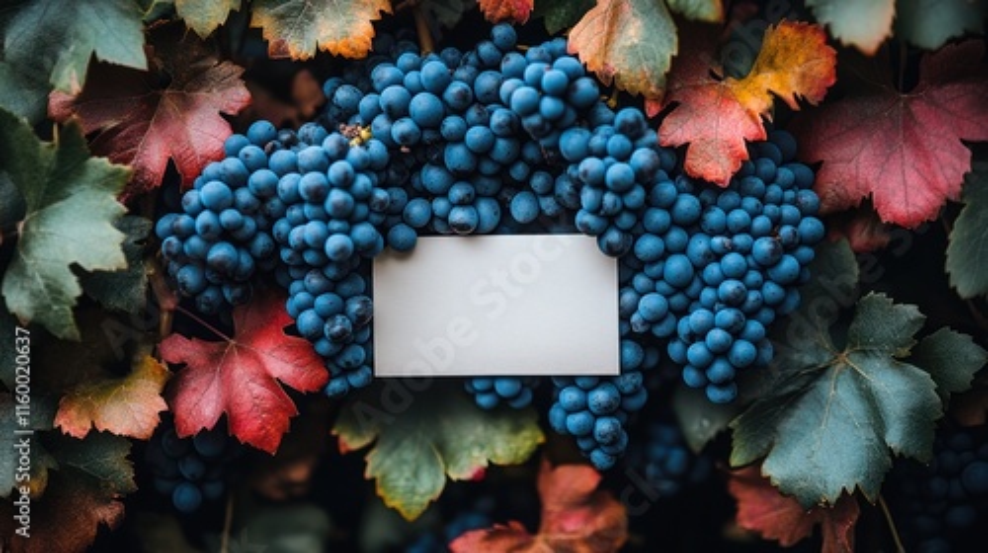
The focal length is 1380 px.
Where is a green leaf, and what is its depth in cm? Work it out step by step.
Position in the image: (842, 409)
Endpoints: (771, 478), (921, 324)
Apparent span = sqrt((921 - 771)**2 + (478 - 324)**2) = 215 px
Actual span ~ 8.1 cm
Distance = focal length * actual span / apparent span = 1380 * 8.1 / 215 = 52.0 cm
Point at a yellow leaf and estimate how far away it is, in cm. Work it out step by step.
Position in the image: (117, 403)
Endpoints: (56, 423), (170, 374)
Apparent span = sqrt((170 - 56)**2 + (423 - 374)**2) = 124 px
Actual span ~ 4.7 cm
Distance = focal length * actual span / apparent span = 1380 * 4.7 / 124 = 52.3 cm
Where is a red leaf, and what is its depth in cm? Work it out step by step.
Position in the image: (159, 111)
Endpoints: (52, 117), (249, 95)
Apparent span = sqrt((249 - 52)**2 + (117 - 95)**2) = 198 px
Actual span ~ 7.6 cm
Distance = focal length * actual span / apparent span = 1380 * 7.6 / 198 = 53.0 cm
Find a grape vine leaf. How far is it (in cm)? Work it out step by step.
Position in the image: (429, 439)
Endpoints: (340, 441), (542, 439)
Apparent span = sqrt((542 - 340)**2 + (441 - 439)**2) = 202 px
Actual span ~ 8.0 cm
Distance = focal length * actual span / apparent span = 1380 * 8.0 / 202 = 54.7 cm
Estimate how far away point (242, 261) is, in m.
0.51
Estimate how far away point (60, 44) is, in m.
0.52
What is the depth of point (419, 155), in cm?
51.9
